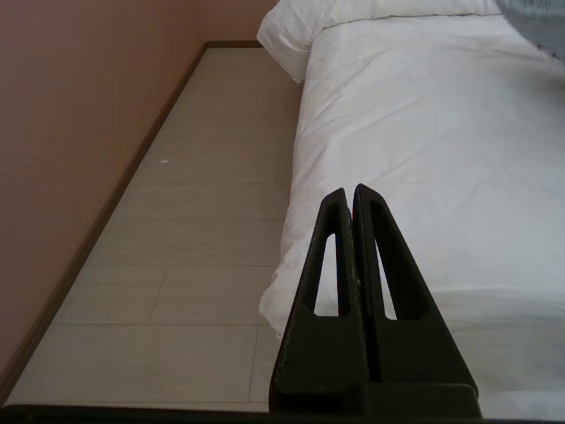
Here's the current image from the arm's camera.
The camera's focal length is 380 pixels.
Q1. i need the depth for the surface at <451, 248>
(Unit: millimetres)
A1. 427

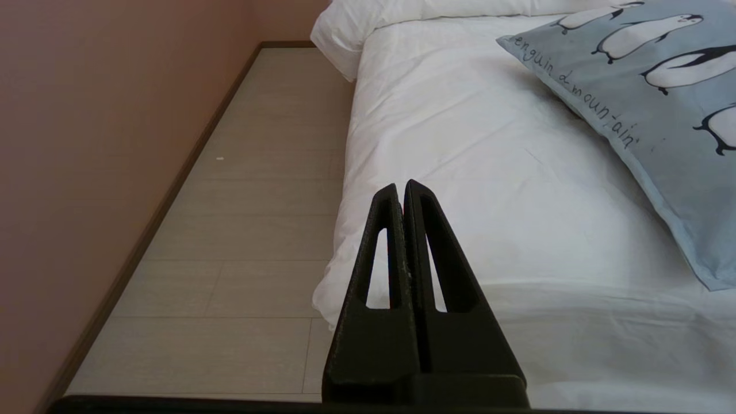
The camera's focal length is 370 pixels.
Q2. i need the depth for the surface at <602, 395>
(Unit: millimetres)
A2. 520

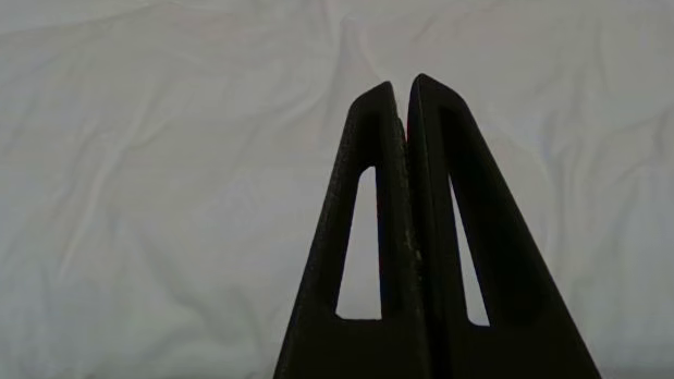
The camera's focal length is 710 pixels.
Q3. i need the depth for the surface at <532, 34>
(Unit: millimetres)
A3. 556

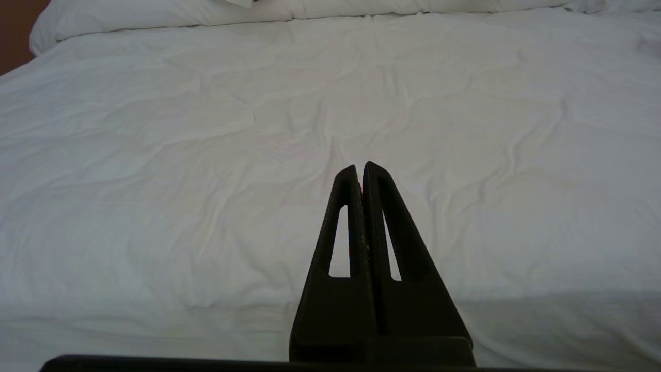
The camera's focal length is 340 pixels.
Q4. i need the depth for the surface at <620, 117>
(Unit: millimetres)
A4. 614

